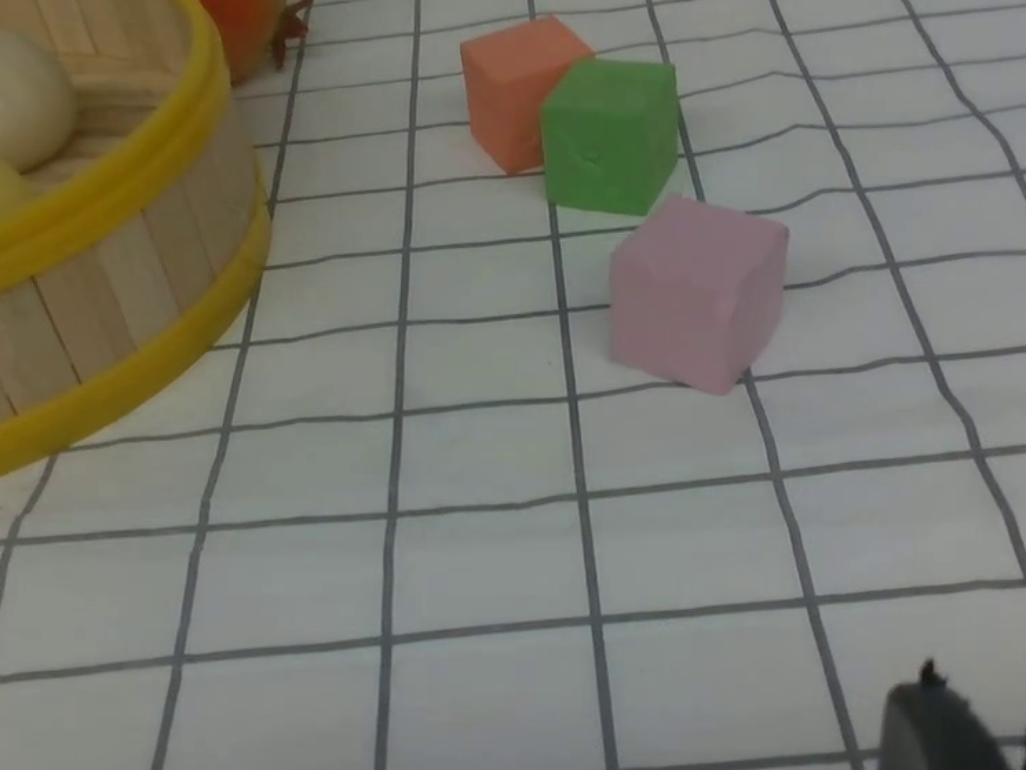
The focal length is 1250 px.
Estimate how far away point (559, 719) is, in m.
0.27
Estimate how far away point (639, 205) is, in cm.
40.0
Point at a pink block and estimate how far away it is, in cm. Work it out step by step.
Pixel: (700, 263)
Edge pixels: (671, 379), (717, 206)
Size in pixels = sqrt((717 - 671)^2 + (379 - 206)^2) = 179 px
Actual size: about 4.7 cm
Depth = focal length * actual size / size in pixels = 1250 * 4.7 / 179 = 32.8 cm
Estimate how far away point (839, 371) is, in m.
0.33
